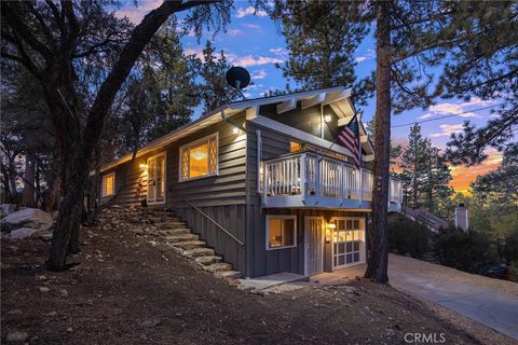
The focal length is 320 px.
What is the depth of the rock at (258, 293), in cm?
636.7
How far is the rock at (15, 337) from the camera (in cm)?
302.5
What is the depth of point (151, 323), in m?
3.86
